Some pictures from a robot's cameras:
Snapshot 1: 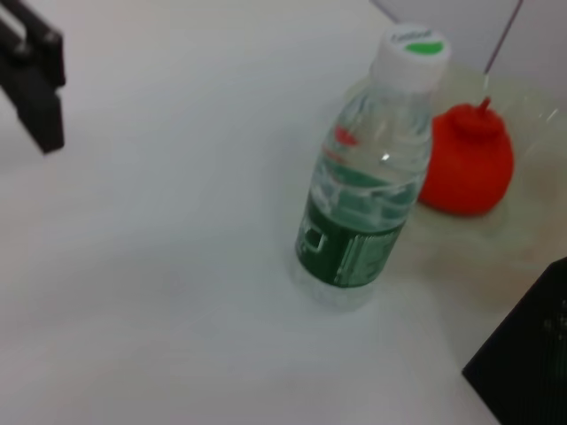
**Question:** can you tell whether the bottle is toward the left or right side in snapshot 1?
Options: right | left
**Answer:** right

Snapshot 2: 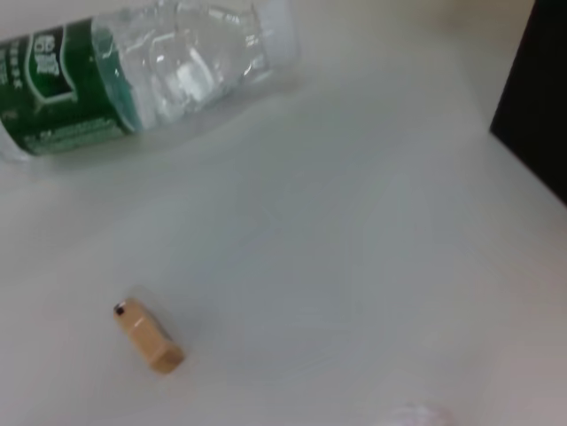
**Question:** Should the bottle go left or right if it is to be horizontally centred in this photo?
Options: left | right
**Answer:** right

